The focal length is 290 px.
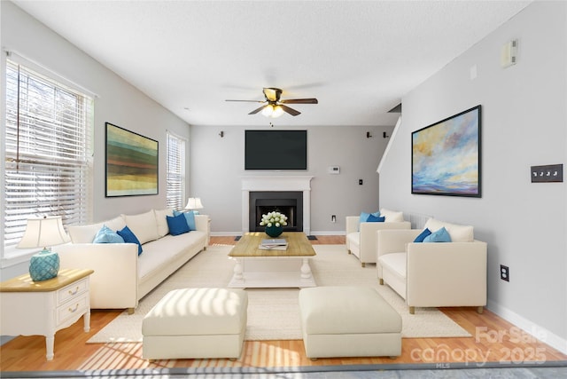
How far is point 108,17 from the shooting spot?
8.60 feet

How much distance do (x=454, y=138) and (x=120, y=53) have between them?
4.01 m

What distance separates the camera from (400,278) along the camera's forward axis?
3002 millimetres

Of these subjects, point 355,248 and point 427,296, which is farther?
point 355,248

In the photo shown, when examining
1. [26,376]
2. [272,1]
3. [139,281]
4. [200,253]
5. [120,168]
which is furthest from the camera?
[200,253]

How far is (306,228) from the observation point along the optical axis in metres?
7.25

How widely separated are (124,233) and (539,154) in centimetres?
407

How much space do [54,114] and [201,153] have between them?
4288 millimetres

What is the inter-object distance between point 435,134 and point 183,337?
372 centimetres

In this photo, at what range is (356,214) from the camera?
7.32m

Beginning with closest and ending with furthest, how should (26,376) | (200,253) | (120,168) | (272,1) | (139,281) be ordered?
(26,376), (272,1), (139,281), (120,168), (200,253)

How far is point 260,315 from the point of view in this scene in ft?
9.04

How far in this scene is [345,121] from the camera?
22.3 feet

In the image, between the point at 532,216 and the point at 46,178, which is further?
the point at 46,178

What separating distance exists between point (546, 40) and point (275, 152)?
213 inches

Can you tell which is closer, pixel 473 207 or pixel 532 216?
pixel 532 216

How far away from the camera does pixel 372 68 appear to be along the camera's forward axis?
380cm

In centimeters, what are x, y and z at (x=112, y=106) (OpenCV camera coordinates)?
(-228, -111, 389)

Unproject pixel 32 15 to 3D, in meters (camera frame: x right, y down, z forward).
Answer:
(-2.24, -1.55, 2.60)

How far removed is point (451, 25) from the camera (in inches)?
109

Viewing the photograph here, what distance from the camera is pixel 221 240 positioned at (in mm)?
6625

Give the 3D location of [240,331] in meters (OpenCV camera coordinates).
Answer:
(-0.30, 1.00, 2.05)

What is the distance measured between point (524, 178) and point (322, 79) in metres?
2.68
